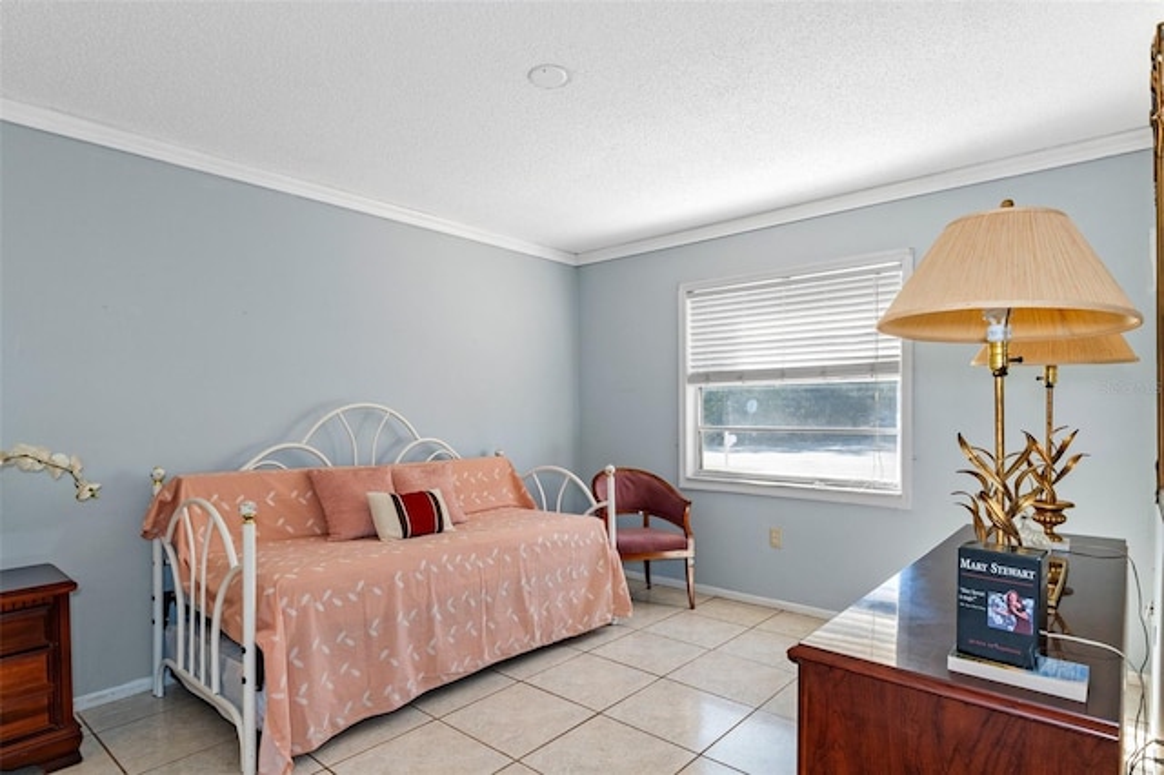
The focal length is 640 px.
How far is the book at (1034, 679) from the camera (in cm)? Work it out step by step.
Endpoints: (949, 654), (1089, 687)
Real span ≈ 22.7 cm
Apparent span = √((1089 - 949)² + (687 - 654)²) = 144 px
Distance from the camera = focal length · real span / apparent span = 640 · 22.7 / 144 = 100.9 cm
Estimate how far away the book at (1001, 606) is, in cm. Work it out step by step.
Endpoints: (1001, 547), (1001, 664)
Real span ≈ 18.9 cm
Apparent span = 664 - 547 = 117 px
Distance from the camera = focal length · real span / apparent span = 640 · 18.9 / 117 = 103.4 cm
